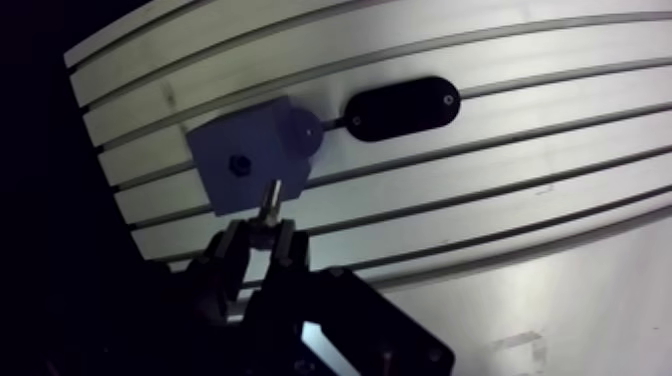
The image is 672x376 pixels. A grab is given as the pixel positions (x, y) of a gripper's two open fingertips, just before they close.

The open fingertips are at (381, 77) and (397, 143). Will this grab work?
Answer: Yes

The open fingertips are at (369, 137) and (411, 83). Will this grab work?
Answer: No

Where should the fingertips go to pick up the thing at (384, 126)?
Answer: [[392, 71], [410, 143]]

